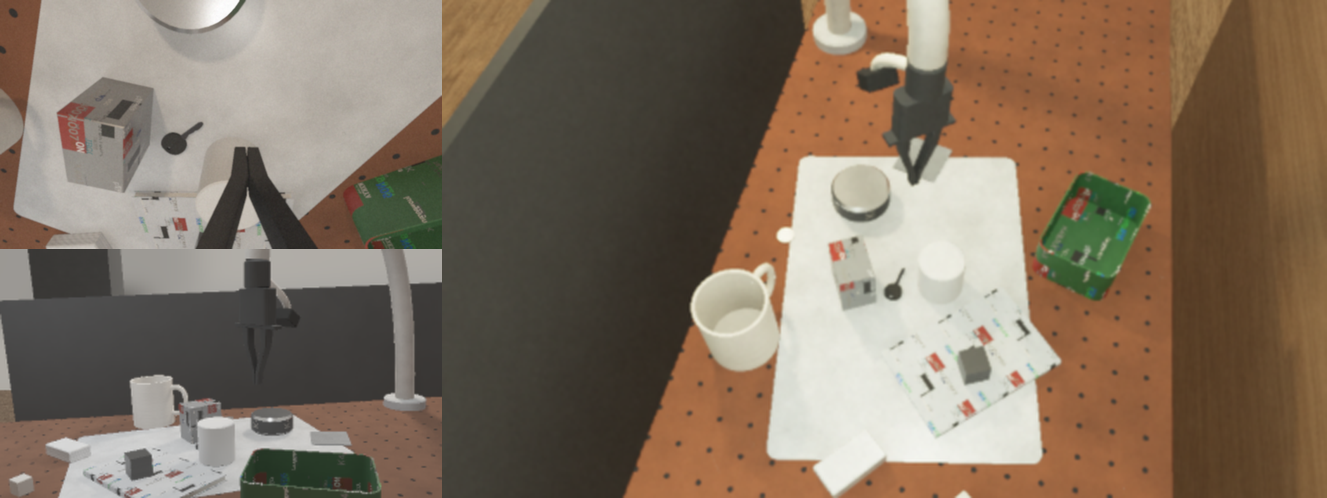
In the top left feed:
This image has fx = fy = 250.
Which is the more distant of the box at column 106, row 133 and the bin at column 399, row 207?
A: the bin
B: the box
A
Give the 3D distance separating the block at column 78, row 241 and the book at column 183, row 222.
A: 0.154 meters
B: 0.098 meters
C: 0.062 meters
A
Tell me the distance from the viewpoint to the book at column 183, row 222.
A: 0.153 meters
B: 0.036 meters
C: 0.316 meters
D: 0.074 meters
C
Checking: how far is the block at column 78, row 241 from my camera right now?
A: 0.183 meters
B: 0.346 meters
B
